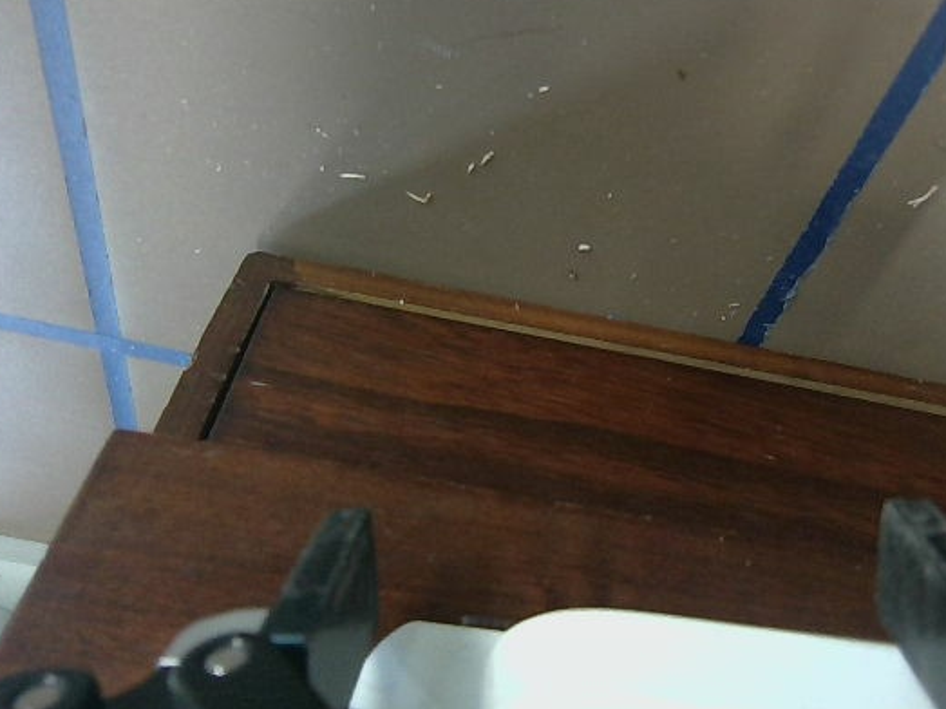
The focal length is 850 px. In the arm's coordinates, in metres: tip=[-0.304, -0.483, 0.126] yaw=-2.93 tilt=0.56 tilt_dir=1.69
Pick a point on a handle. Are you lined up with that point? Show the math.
Handle: pixel (695, 677)
Spot straight below the gripper: (634, 131)
Offset right in the image ≈ 0.017 m
Offset up in the image ≈ -0.051 m
Image right, in the arm's axes = (cos(yaw), sin(yaw)) = (cos(-2.93), sin(-2.93)) = (-0.978, -0.210)
Image up, in the arm's axes = (-sin(yaw), cos(yaw)) = (0.210, -0.978)
Move = offset right × image right + offset up × image up = 0.017 × (-0.978, -0.210) + (-0.051) × (0.210, -0.978) = (-0.027, 0.046) m
New position = tip + move = (-0.304, -0.483) + (-0.027, 0.046) = (-0.331, -0.437) m
Distance to move = √((-0.027)² + 0.046²) = 0.053 m
Lined up (within 0.02 m)? 0.053 ≥ 0.02, so no
